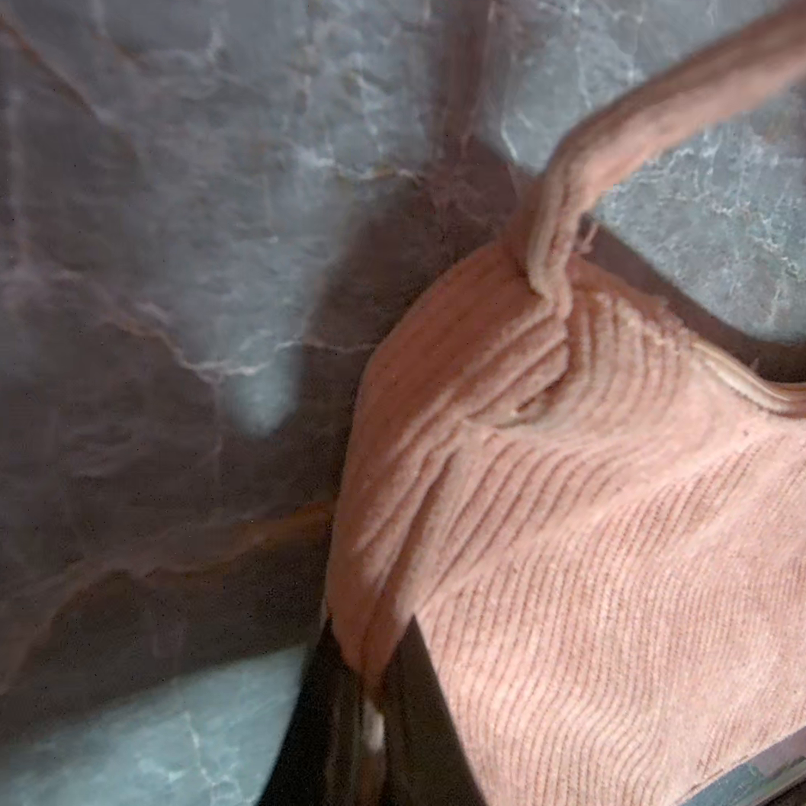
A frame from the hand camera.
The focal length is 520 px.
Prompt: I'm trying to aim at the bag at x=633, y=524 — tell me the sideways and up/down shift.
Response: Correction is 5.6 cm to the right and 0.6 cm up.

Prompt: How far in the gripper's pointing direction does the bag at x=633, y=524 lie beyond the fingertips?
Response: That'd be 2.0 cm.

